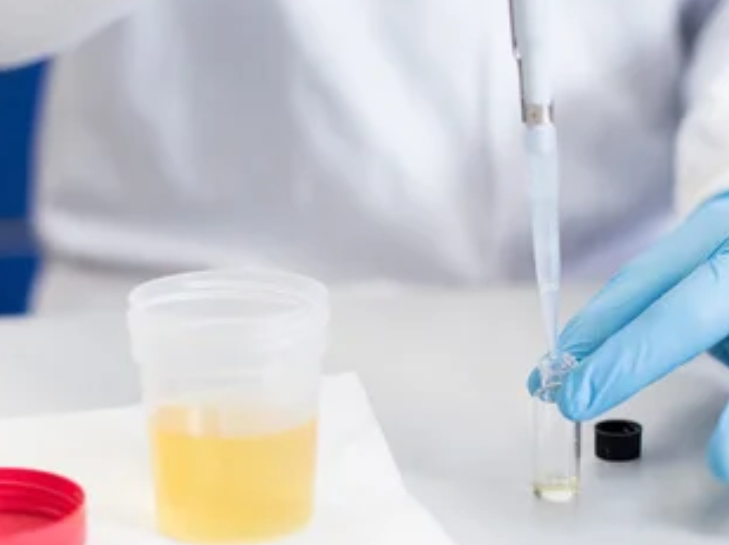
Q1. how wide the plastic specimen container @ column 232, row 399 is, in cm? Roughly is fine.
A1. 5 centimeters

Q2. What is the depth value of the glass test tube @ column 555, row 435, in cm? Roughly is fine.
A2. 82 centimeters

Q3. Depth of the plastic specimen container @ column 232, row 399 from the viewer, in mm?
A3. 767 millimeters

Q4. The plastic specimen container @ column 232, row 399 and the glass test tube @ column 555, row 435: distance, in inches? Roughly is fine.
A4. 4 inches

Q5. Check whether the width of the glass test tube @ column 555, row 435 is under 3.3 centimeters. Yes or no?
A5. yes

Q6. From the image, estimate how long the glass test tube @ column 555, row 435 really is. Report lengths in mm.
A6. 47 millimeters

